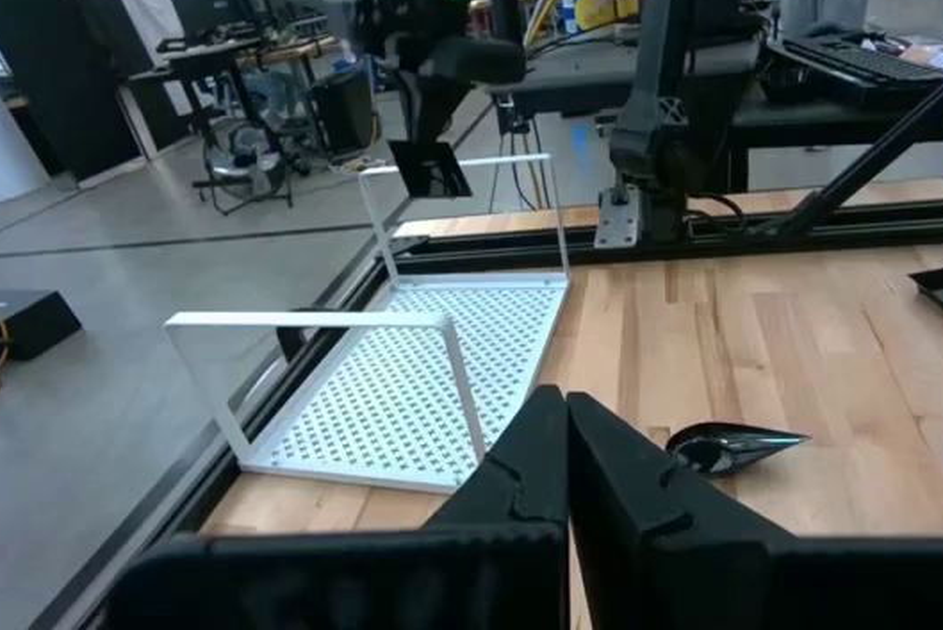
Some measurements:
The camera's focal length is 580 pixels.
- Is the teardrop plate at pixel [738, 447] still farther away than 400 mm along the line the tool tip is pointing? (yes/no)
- No.
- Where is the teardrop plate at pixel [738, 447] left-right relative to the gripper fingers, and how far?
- 6 in to the right.
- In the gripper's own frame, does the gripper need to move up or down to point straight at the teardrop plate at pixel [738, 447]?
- Down.
